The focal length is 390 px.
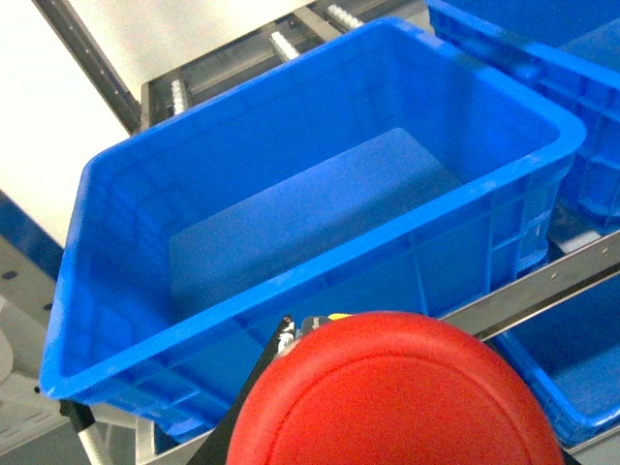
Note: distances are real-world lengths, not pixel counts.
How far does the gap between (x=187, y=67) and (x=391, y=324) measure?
1.14 meters

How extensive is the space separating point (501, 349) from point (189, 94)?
3.041 feet

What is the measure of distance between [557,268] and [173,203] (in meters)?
0.48

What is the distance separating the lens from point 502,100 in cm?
32.7

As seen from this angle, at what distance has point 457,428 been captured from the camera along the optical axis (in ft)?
0.21

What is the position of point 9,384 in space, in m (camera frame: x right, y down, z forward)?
(-0.647, 0.297, 0.810)

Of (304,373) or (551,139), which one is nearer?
(304,373)

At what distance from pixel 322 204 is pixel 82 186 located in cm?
28.9

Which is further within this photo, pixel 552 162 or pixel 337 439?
pixel 552 162

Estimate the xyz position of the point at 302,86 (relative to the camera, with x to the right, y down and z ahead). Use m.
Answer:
(-0.021, -0.200, 0.500)

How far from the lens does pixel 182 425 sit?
355 millimetres

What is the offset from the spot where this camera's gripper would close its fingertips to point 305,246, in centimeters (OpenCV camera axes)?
(-2.6, -1.7, 40.3)

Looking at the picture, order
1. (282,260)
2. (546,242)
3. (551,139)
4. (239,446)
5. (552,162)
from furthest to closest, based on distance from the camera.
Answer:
(282,260)
(546,242)
(551,139)
(552,162)
(239,446)

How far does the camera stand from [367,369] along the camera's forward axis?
0.07 metres

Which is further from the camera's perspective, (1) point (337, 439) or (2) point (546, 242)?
(2) point (546, 242)

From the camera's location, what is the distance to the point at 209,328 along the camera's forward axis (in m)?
0.26

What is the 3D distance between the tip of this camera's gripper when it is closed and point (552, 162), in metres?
0.23

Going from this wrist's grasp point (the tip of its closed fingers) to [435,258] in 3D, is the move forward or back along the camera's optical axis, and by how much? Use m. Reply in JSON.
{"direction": "forward", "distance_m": 0.198}

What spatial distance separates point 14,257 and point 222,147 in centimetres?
26.7

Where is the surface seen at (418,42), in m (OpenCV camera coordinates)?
(0.109, -0.221, 0.427)

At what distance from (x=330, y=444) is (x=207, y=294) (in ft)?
1.52

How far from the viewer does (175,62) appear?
1018 mm

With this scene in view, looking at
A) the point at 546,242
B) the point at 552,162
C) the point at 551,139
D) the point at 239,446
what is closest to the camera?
the point at 239,446

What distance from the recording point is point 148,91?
0.97 m

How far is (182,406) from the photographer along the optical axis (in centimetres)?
32.4

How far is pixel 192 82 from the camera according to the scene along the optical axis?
104.7cm

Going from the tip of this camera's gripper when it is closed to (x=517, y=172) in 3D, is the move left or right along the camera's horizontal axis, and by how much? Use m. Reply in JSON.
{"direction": "right", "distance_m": 0.123}
